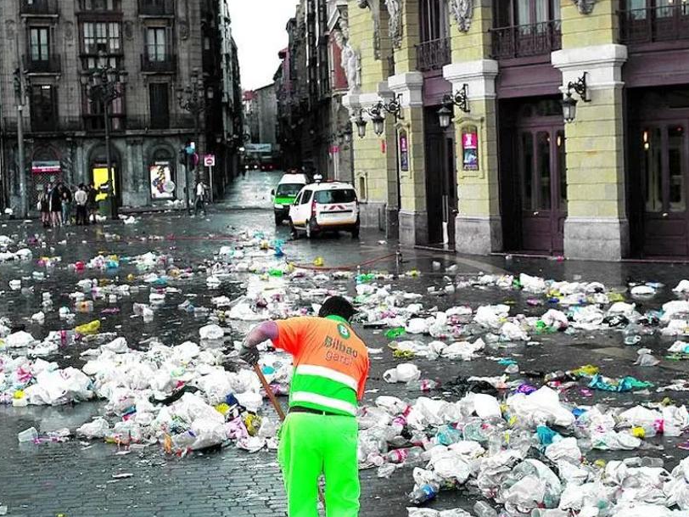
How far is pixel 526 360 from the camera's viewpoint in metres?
14.1

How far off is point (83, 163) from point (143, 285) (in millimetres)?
47821

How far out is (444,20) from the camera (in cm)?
3087

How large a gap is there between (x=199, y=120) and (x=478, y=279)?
166ft

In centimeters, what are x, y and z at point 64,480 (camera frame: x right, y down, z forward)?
(-225, 179, 958)

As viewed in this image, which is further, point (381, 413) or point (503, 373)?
point (503, 373)

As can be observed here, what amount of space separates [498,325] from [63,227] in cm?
3373

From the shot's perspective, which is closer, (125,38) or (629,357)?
(629,357)

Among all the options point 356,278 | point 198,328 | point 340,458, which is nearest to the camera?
point 340,458

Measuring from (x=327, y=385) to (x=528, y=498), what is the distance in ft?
6.72

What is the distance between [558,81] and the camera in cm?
2652

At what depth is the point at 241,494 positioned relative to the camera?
9036 mm

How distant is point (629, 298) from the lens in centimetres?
1911

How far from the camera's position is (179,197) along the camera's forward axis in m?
70.7

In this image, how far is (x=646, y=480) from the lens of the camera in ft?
26.9

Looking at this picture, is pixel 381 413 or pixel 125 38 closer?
pixel 381 413

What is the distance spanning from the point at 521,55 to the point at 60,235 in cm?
2082

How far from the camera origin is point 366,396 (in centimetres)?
1231

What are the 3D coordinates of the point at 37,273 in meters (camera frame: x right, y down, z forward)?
(-6.80, 0.34, 26.51)

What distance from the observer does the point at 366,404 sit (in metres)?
11.9

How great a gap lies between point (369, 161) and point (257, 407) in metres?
28.9

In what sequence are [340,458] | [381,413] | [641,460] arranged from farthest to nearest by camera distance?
[381,413] > [641,460] > [340,458]

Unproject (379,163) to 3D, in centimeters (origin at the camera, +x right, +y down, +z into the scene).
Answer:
(115, -311, 3900)
